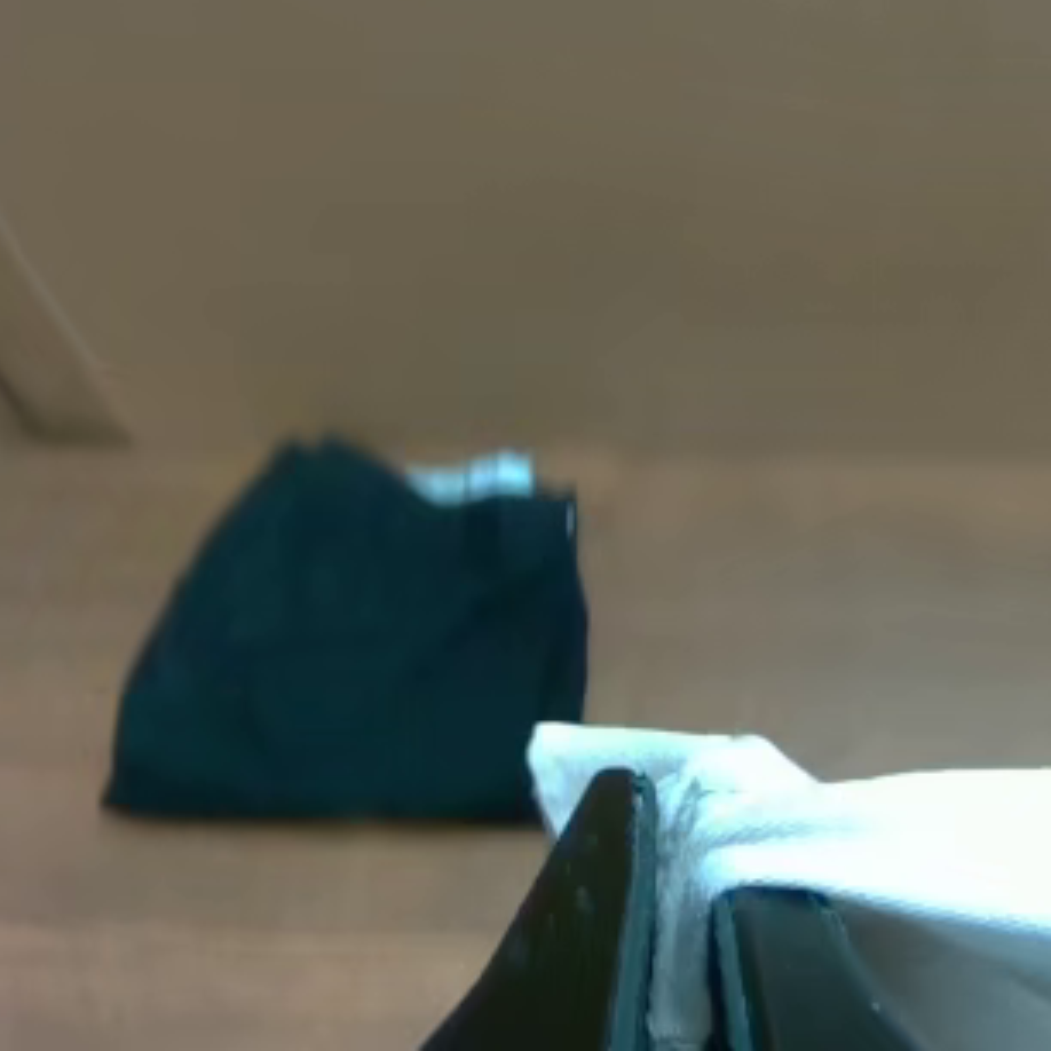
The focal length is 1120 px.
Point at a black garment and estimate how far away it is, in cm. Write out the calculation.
Pixel: (362, 657)
Endpoints: (154, 629), (584, 634)
Apparent size = √((584 − 154)² + (634 − 629)²) = 430 px
True size ≈ 27.1 cm
Distance from the camera = focal length × true size / apparent size = 1120 × 27.1 / 430 = 70.6 cm
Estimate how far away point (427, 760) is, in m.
0.653
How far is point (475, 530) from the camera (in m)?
0.761
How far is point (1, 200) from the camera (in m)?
0.710
